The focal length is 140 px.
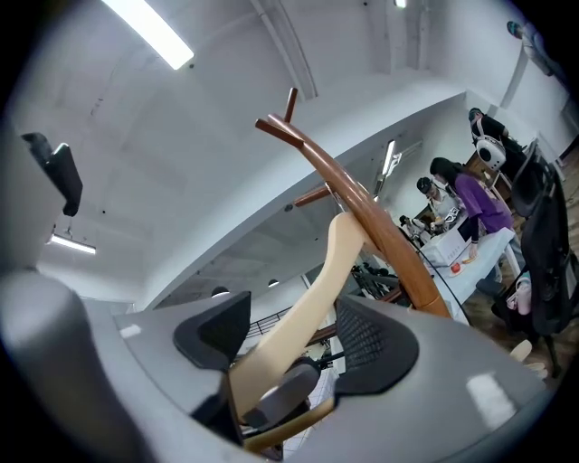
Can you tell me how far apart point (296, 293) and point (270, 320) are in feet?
6.617

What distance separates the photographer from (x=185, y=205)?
5.454 feet

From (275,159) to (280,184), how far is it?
415 millimetres

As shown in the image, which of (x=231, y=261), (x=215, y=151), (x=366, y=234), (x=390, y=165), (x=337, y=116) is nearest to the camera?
(x=366, y=234)

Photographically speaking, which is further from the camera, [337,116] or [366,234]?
[337,116]

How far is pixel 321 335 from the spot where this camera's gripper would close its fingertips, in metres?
1.029

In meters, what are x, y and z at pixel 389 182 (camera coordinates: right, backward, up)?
(3.875, -4.607, 1.871)

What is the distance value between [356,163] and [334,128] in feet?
8.141

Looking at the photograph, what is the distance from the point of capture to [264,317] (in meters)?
6.175

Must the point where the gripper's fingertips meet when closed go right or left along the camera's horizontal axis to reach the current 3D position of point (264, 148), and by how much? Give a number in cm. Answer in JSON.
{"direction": "left", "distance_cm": 33.9}

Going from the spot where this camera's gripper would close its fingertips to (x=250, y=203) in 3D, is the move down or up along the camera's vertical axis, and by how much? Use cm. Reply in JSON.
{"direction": "up", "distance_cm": 31.0}

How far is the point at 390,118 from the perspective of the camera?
1033 mm

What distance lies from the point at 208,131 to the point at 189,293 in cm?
601.8

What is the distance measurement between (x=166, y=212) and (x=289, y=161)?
6.612 ft

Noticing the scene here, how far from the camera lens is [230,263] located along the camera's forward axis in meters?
4.566

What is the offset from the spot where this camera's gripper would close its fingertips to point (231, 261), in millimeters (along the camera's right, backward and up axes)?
(-2158, -4423, -1110)

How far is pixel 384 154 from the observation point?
326.9 centimetres

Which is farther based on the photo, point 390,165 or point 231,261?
point 231,261

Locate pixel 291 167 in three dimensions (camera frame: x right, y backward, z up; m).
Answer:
(-0.004, -1.301, 0.617)

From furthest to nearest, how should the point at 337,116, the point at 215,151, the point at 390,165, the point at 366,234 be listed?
the point at 390,165, the point at 215,151, the point at 337,116, the point at 366,234

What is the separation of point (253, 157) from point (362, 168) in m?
3.331

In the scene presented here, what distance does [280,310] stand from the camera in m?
6.093

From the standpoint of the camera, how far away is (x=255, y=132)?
1.635 meters

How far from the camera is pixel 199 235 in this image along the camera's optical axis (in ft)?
5.054

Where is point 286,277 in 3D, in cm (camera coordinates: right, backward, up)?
(-29.3, -659.9, -241.2)

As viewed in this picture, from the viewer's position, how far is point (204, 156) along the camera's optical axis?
1.550 meters

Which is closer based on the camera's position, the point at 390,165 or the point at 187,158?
the point at 187,158
